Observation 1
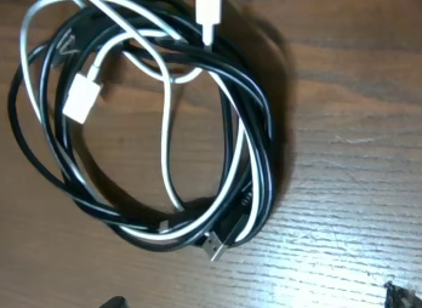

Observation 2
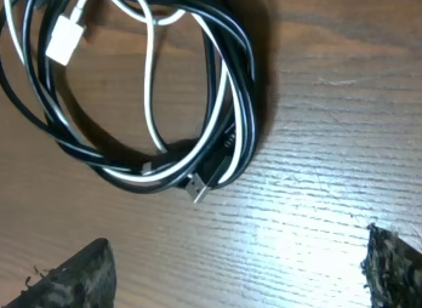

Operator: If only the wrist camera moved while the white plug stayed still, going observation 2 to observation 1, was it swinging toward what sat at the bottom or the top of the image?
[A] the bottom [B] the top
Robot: [B] the top
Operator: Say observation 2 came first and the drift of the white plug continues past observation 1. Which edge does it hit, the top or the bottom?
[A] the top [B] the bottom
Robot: [B] the bottom
